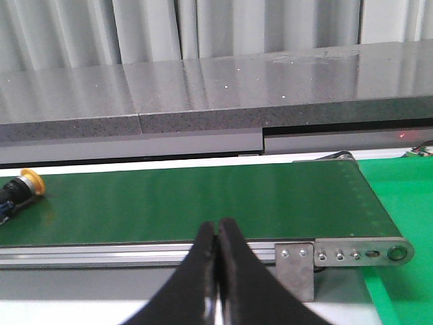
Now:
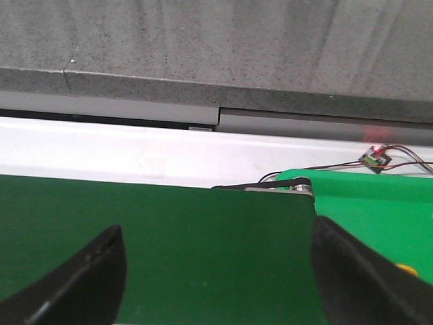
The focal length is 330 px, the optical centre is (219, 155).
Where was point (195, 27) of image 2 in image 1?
[235, 84]
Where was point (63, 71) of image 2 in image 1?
[138, 114]
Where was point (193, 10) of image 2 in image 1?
[233, 77]
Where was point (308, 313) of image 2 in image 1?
[364, 224]
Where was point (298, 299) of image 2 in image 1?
[352, 217]
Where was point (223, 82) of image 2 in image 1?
[263, 105]
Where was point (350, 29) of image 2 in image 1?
[367, 69]
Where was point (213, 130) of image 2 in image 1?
[260, 154]
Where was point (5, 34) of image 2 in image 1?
[94, 104]
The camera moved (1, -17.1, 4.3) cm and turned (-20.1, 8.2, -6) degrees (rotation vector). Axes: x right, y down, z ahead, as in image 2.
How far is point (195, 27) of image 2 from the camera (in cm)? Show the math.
Same point in image 1: (235, 84)
Lens distortion: small
Corrected for the turn = (235, 84) rotated by (20.1, -8.2, 6) degrees = (201, -54)
Parallax in y = -54 − 27 = -81 px
Pixels from centre = -54 − 155 = -209 px
Depth = (focal length × move down − pixels from centre × move ahead) / parallax = (330 × (-17.1) − (-209) × 4.3) / (-81) = (-5643 − (-898.7)) / (-81) = -4744.3 / (-81) = 58.6 cm
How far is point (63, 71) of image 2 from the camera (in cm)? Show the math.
Same point in image 1: (138, 114)
Lens distortion: small
Corrected for the turn = (138, 114) rotated by (20.1, -8.2, 6) degrees = (84, -33)
Parallax in y = -33 − 71 = -104 px
Pixels from centre = -33 − 155 = -188 px
Depth = (focal length × move down − pixels from centre × move ahead) / parallax = (330 × (-17.1) − (-188) × 4.3) / (-104) = (-5643 − (-808.4)) / (-104) = -4834.6 / (-104) = 46.5 cm
